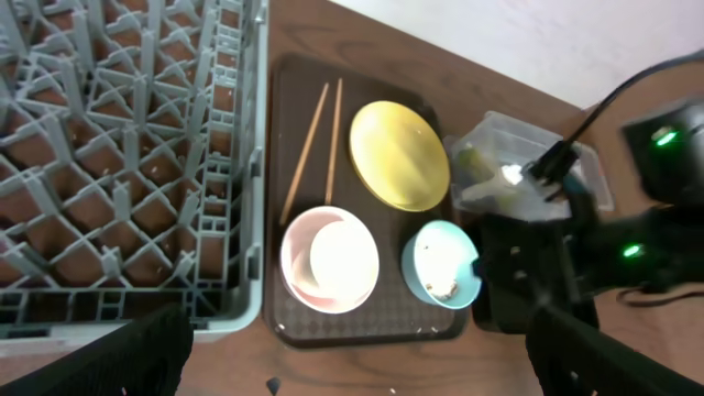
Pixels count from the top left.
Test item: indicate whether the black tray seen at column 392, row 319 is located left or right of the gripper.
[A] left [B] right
B
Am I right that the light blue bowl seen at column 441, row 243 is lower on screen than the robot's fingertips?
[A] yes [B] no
B
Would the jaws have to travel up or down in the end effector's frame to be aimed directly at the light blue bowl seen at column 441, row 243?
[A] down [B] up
A
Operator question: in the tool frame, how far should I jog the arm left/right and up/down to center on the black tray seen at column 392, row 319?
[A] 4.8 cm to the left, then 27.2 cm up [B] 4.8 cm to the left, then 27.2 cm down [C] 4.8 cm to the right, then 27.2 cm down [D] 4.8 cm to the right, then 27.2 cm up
C
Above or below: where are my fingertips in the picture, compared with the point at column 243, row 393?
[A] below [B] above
B
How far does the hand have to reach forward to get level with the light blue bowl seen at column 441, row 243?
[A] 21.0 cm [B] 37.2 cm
B
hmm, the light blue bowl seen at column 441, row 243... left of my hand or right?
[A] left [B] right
B
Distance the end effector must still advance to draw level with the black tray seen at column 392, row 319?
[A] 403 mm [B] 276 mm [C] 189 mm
B
